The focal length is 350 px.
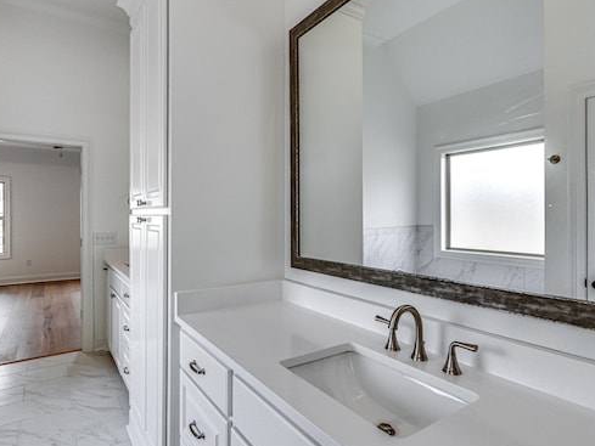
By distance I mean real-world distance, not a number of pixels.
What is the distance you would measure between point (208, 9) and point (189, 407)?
157 centimetres

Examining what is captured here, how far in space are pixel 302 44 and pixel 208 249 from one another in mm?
1006

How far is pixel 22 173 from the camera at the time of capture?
6.09m

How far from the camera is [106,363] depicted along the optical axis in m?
2.82

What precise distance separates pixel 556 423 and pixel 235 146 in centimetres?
133

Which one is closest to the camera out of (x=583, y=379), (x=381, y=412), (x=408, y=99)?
(x=583, y=379)

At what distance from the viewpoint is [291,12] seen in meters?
1.64

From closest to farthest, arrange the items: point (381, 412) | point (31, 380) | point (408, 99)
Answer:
point (381, 412) < point (408, 99) < point (31, 380)

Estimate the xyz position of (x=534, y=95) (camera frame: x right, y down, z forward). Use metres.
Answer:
(0.56, -0.30, 0.87)

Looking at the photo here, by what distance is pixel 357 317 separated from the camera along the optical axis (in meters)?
1.27

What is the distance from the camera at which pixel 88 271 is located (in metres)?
3.05

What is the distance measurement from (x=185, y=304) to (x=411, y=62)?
1.21 meters

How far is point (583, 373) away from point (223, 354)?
852mm

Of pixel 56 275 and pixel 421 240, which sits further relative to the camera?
pixel 56 275

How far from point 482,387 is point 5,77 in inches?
147

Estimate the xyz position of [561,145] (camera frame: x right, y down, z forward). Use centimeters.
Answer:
(59, -17, 83)

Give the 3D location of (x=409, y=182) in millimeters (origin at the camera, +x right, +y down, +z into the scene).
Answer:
(359, -130, 1157)

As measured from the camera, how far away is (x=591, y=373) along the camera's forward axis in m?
0.76

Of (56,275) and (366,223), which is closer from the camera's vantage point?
(366,223)

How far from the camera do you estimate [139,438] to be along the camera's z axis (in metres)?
1.73

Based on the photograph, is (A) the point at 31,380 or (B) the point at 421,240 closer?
(B) the point at 421,240

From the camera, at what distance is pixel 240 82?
1.53 m

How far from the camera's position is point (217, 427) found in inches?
40.2
